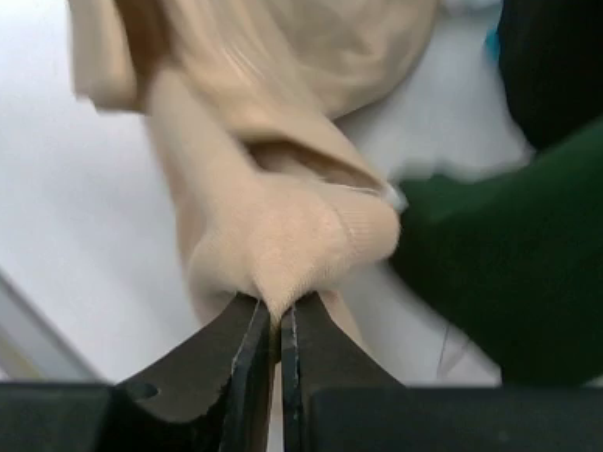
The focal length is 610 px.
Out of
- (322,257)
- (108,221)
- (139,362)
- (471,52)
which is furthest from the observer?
(471,52)

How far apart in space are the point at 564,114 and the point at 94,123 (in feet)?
1.149

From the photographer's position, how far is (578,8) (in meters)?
0.242

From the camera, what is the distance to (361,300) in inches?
16.09

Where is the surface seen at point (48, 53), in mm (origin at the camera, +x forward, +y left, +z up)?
(512, 214, 146)

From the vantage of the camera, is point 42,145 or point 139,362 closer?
point 139,362

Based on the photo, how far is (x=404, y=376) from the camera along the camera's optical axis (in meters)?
0.388

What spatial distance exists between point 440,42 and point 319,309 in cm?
42.3

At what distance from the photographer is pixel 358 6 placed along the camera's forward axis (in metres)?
0.470

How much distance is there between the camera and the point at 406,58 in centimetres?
46.7

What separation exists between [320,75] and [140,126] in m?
0.150

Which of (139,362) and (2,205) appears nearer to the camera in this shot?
(139,362)

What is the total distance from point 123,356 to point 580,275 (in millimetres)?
303

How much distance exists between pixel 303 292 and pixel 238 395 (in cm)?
5.0

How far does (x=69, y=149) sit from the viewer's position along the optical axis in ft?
1.549

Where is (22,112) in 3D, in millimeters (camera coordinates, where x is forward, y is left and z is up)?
(489, 225, 92)

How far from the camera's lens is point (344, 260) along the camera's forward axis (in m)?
0.138

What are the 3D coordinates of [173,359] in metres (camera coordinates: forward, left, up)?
(0.089, 0.019, -0.019)

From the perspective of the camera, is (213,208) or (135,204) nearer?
(213,208)

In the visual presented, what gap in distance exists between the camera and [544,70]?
27.0 cm

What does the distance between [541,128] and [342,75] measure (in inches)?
7.06

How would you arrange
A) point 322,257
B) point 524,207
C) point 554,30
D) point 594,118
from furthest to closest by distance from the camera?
point 594,118, point 554,30, point 524,207, point 322,257

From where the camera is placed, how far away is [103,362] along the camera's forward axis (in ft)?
1.326
